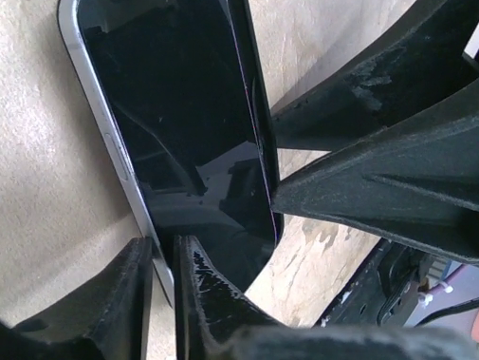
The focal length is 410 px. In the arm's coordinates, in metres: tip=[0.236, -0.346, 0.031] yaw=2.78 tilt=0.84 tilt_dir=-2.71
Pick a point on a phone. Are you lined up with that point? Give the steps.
Phone: pixel (156, 28)
Spot straight below the gripper: (130, 224)
Offset right in the picture ≈ 0.000 m
Offset up in the picture ≈ 0.074 m
Picture right, in the arm's axes = (cos(yaw), sin(yaw)) = (cos(2.78), sin(2.78)) = (-0.935, 0.354)
Picture up, in the arm's axes = (-sin(yaw), cos(yaw)) = (-0.354, -0.935)
Move = offset right × picture right + offset up × picture up = 0.000 × (-0.935, 0.354) + 0.074 × (-0.354, -0.935) = (-0.026, -0.069) m
Goal = tip + move = (0.236, -0.346) + (-0.026, -0.069) = (0.210, -0.415) m
Distance to move = √((-0.026)² + (-0.069)²) = 0.074 m
Lined up (within 0.02 m)? 0.074 ≥ 0.02, so no
